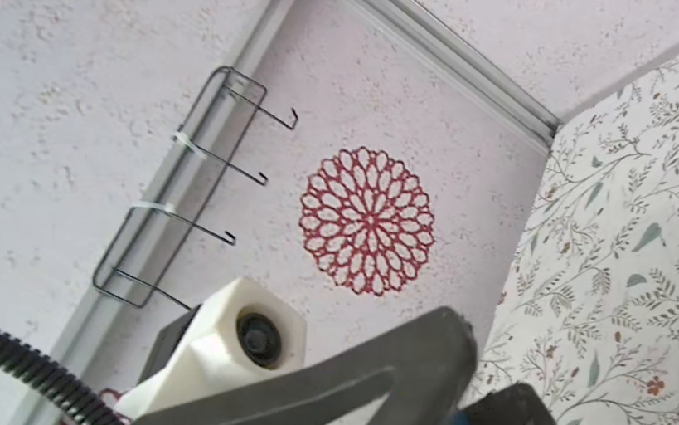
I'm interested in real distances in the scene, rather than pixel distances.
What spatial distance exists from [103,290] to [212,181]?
14.2 cm

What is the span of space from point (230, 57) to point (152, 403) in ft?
1.727

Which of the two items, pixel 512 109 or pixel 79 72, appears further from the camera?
pixel 512 109

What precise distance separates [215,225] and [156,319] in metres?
0.107

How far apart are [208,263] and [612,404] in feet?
1.399

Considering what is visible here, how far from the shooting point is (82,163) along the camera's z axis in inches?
24.42

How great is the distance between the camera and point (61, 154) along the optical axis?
61.9 cm

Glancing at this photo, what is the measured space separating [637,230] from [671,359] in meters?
0.137

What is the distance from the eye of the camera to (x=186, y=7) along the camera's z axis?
687 millimetres

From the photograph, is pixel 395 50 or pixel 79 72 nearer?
pixel 79 72

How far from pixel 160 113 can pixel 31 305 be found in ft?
0.698

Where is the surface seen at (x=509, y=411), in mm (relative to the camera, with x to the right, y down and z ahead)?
(34, 37, 103)

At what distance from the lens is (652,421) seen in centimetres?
33.3

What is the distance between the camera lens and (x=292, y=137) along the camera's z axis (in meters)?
0.684

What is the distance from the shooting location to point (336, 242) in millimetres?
672

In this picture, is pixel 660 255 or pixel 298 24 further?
pixel 298 24

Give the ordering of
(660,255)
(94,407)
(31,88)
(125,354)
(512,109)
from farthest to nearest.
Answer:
(512,109)
(31,88)
(125,354)
(660,255)
(94,407)

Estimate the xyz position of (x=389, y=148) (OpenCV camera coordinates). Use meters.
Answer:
(0.070, -0.073, 0.718)

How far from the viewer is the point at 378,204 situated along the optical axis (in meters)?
0.698

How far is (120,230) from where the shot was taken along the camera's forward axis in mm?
591

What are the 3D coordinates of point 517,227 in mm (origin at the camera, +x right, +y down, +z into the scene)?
(251, 20, 746)

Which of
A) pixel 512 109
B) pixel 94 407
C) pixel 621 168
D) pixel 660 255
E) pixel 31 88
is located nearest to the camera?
pixel 94 407

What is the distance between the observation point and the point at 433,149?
0.736 meters
